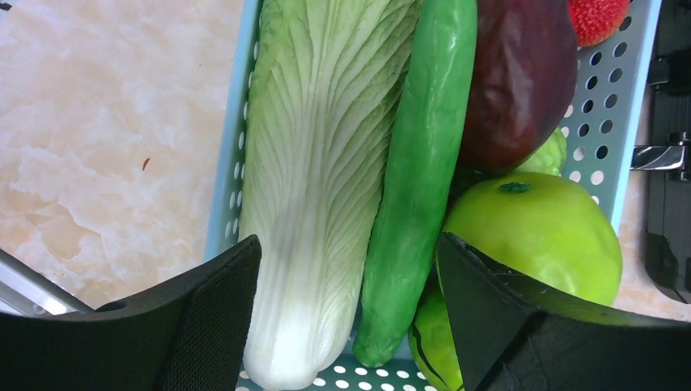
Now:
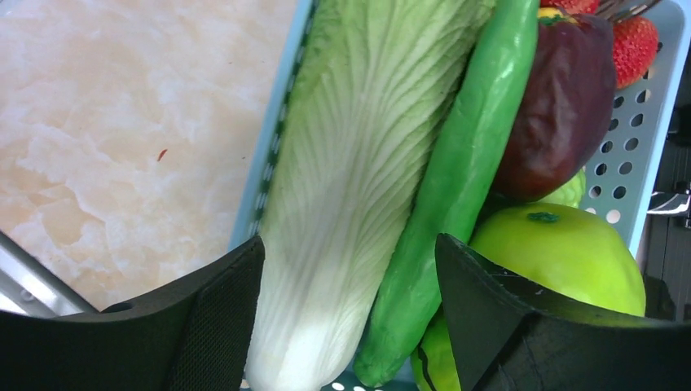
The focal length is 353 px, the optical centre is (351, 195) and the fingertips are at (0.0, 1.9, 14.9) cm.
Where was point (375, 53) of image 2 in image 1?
[317, 42]
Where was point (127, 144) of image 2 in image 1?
[111, 157]
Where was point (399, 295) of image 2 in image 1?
[381, 278]
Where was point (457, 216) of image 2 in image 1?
[423, 196]
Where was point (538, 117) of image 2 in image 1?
[493, 88]
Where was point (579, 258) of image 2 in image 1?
[550, 226]
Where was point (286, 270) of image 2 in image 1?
[264, 265]
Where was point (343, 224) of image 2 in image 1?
[310, 216]
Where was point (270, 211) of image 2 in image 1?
[245, 208]
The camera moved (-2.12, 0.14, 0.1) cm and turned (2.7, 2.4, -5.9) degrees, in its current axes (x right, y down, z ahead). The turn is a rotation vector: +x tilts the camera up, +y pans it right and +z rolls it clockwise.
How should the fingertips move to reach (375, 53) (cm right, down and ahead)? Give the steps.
Match in image 1: (317, 42)
Lens distortion: small
Corrected for the turn = (317, 42) rotated by (-2.7, -2.4, 5.9) degrees = (318, 57)
Disparity in x = 318 - 375 = -57 px
Pixels from centre = 318 - 351 = -33 px
Depth = (focal length * move right - pixels from centre * move ahead) / disparity = (353 * (-2.12) - (-33) * 0.1) / (-57) = (-748.36 - (-3.3)) / (-57) = -745.06 / (-57) = 13.1 cm
Right of the camera = (x - centre x) * depth / focal length = (375 - 351) * 13.1 / 353 = 0.9 cm
Down from the camera = (y - centre y) * depth / focal length = (53 - 195) * 13.1 / 353 = -5.3 cm
Offset = (right, down, depth) - fingertips = (0.9, -5.3, 13.1) - (0.0, 1.9, 14.9) = (0.9, -7.2, -1.8) cm
Between the fingers? no
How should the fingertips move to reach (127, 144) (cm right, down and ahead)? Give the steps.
Match in image 1: (111, 157)
Lens distortion: small
Corrected for the turn = (111, 157) rotated by (-2.7, -2.4, 5.9) degrees = (95, 147)
Disparity in x = 95 - 127 = -32 px
Pixels from centre = 95 - 351 = -256 px
Depth = (focal length * move right - pixels from centre * move ahead) / disparity = (353 * (-2.12) - (-256) * 0.1) / (-32) = (-748.36 - (-25.6)) / (-32) = -722.76 / (-32) = 22.6 cm
Right of the camera: about -14.5 cm
Down from the camera: about -3.3 cm
Offset = (right, down, depth) - fingertips = (-14.5, -3.3, 22.6) - (0.0, 1.9, 14.9) = (-14.5, -5.2, 7.7) cm
Between the fingers? no
